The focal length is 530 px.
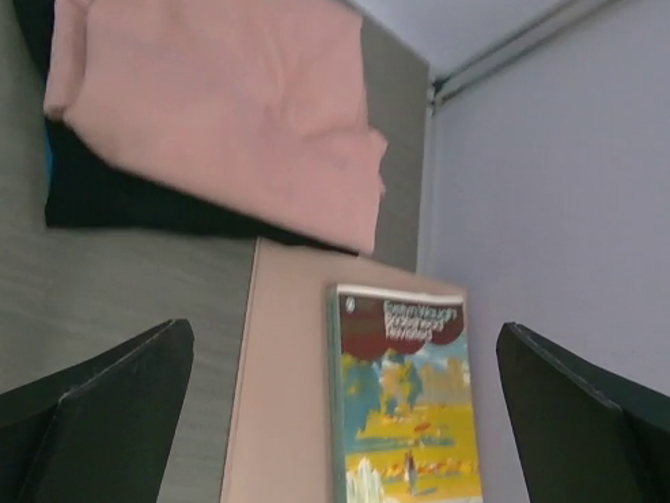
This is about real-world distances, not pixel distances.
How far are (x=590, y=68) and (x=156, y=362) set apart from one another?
54.0 cm

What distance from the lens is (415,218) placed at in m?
0.57

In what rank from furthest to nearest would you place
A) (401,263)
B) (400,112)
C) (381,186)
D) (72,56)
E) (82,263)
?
(400,112)
(401,263)
(381,186)
(82,263)
(72,56)

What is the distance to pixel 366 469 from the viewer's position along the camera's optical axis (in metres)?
0.39

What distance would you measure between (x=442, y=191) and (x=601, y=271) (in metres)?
0.23

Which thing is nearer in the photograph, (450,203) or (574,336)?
(574,336)

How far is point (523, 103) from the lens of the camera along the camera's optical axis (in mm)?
581

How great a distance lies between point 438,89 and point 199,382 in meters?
0.49

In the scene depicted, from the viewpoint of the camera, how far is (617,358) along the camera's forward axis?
0.41 metres

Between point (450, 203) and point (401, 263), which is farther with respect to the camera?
point (450, 203)

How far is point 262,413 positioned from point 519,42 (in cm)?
49.2

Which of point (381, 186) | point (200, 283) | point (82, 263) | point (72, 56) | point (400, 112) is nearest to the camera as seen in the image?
point (72, 56)

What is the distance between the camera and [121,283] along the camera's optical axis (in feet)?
1.14

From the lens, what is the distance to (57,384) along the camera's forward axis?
0.310ft

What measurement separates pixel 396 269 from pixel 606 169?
21.1 centimetres

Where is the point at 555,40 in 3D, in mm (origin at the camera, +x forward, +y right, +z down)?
(573, 239, -229)

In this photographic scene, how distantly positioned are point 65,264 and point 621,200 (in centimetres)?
43.4

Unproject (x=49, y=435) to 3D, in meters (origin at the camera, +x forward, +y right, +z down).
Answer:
(0.080, -0.043, 0.028)

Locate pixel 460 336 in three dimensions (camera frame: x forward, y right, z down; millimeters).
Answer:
(479, 114, 77)

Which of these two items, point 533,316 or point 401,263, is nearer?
point 533,316

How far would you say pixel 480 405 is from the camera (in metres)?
0.49

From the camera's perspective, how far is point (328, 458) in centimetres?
40.3

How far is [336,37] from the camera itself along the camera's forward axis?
44.9cm
